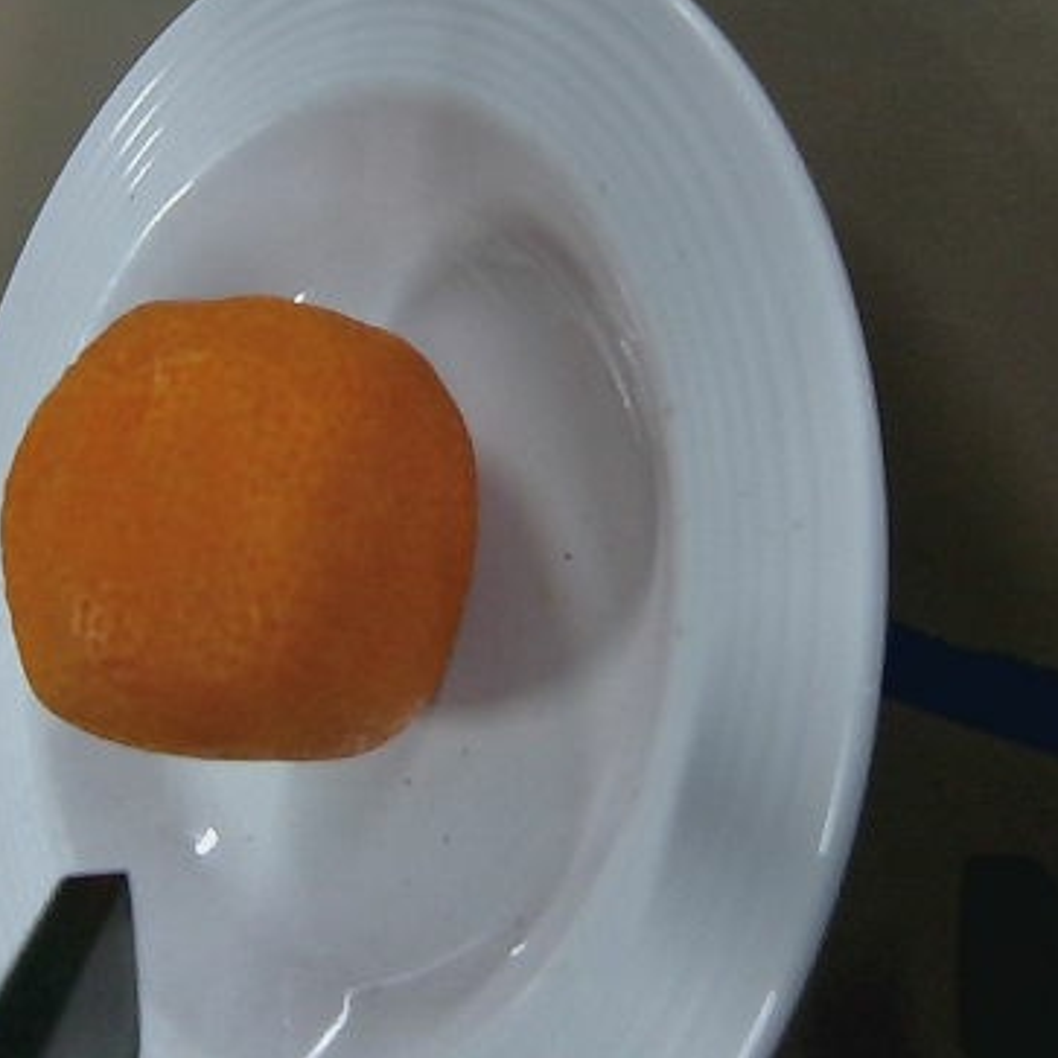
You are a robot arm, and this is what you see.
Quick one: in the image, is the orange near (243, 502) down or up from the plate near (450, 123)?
down

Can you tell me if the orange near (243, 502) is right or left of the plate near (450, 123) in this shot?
left

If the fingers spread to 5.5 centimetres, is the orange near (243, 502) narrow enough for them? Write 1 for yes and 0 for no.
0

